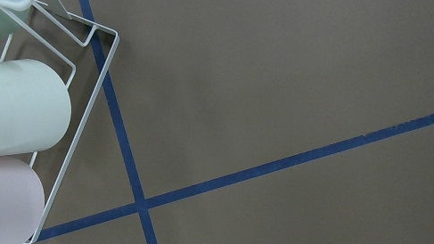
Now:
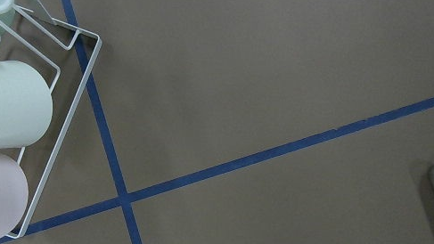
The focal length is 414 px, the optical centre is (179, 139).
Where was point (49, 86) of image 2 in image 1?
[66, 87]
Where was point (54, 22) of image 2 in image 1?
[70, 17]
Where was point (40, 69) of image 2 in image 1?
[55, 68]
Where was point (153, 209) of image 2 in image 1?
[172, 216]
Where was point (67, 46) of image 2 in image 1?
[83, 43]
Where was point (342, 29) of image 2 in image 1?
[373, 30]
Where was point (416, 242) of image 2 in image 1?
out of view
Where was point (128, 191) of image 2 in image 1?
[146, 196]
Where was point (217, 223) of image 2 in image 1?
[238, 232]
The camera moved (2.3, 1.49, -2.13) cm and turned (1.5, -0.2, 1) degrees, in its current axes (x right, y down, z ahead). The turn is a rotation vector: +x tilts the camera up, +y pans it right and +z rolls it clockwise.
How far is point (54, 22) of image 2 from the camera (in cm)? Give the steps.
In image 1: (70, 17)
Lens distortion: small
With the camera's turn undone = (70, 17) rotated by (-1.5, 0.2, -1) degrees = (70, 31)
Shift in x = 70 − 54 = 16 px
Pixels from centre = 70 − 179 = -109 px
Depth = (focal length × move right − pixels from centre × move ahead) ÷ shift = (414 × 2.3 − (-109) × (-2.13)) ÷ 16 = (952.2 − 232.17) ÷ 16 = 720.03 ÷ 16 = 45.0 cm
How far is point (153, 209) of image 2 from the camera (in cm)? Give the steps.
In image 1: (172, 216)
Lens distortion: small
With the camera's turn undone = (172, 216) rotated by (-1.5, 0.2, -1) degrees = (175, 227)
Shift in x = 175 − 153 = 22 px
Pixels from centre = 175 − 179 = -4 px
Depth = (focal length × move right − pixels from centre × move ahead) ÷ shift = (414 × 2.3 − (-4) × (-2.13)) ÷ 22 = (952.2 − 8.52) ÷ 22 = 943.68 ÷ 22 = 42.9 cm
